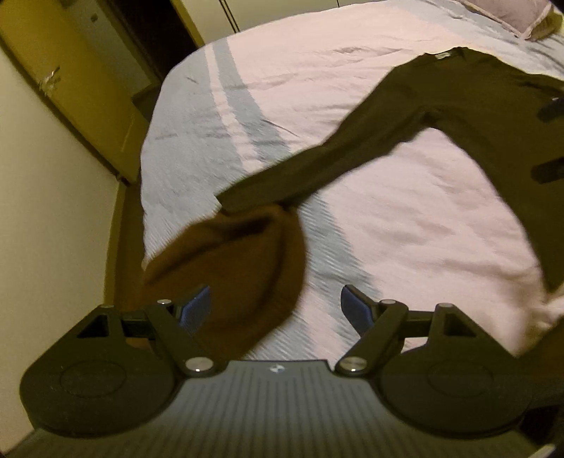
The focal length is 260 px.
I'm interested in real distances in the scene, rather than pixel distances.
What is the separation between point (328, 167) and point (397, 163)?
0.124 metres

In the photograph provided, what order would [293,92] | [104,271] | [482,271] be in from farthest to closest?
[104,271] → [293,92] → [482,271]

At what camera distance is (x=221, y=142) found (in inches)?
22.96

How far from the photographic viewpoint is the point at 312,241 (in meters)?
0.385

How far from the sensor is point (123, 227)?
5.651 ft

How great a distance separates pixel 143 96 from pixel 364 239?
11.270 feet

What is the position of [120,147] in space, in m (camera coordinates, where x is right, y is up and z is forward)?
(-1.288, 0.697, 1.764)

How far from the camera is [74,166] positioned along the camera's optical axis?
1.292m

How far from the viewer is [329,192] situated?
420 mm

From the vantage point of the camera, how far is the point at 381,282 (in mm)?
326

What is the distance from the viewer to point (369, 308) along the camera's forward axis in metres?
0.103

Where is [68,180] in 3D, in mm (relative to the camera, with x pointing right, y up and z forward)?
(-1321, 337, 1227)

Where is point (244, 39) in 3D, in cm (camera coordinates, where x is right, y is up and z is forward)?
(-14.9, 80.8, 87.2)

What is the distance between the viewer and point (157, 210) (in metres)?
0.545

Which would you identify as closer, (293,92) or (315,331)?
(315,331)

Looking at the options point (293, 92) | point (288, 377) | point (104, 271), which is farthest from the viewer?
point (104, 271)

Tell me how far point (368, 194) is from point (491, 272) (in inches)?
9.00

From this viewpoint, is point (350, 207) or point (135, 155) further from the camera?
point (135, 155)

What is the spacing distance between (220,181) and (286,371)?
499mm

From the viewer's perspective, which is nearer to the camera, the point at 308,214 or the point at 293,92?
the point at 308,214

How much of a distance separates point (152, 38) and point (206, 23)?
1.143 m

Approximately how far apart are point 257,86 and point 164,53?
2701 mm

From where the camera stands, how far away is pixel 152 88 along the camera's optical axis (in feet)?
8.814
